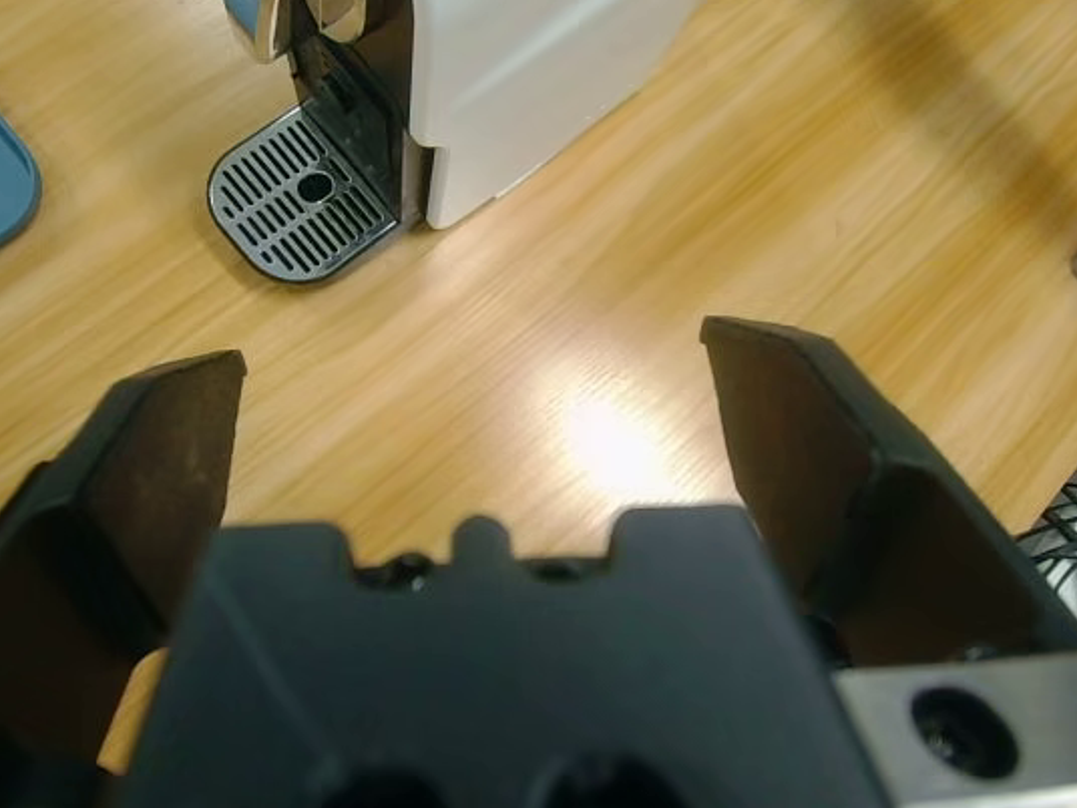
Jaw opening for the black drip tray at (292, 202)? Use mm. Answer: 75 millimeters
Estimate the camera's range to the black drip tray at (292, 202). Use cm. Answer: 31.5 centimeters
